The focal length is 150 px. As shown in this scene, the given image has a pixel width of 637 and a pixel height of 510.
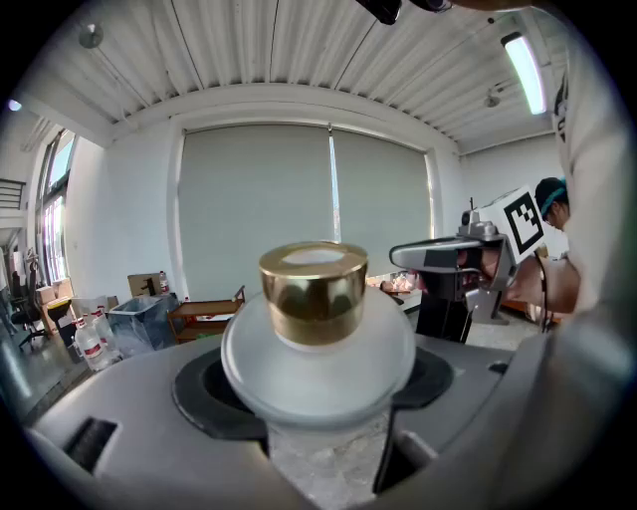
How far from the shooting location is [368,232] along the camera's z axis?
1.935m

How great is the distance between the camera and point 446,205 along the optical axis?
205.9cm

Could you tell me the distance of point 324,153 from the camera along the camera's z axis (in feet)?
5.498

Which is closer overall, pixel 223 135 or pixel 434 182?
pixel 223 135

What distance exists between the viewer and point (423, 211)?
2.189 m

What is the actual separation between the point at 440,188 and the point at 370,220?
1515mm

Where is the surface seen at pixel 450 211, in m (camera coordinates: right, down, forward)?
(2.294, -0.786, 2.093)

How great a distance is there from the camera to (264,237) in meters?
1.619

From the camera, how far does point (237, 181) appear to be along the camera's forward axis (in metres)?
1.460

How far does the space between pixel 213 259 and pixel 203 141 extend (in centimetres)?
142.8

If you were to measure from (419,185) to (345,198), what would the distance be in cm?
145.7

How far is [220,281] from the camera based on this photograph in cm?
153.3

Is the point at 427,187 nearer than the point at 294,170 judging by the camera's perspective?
No

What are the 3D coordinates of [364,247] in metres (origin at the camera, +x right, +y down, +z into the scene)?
(0.602, -0.118, 1.941)

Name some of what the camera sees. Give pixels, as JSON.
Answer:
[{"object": "gold cap", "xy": [313, 290]}, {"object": "container", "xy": [317, 343]}]

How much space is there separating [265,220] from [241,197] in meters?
0.375

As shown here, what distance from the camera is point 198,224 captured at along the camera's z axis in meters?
1.398
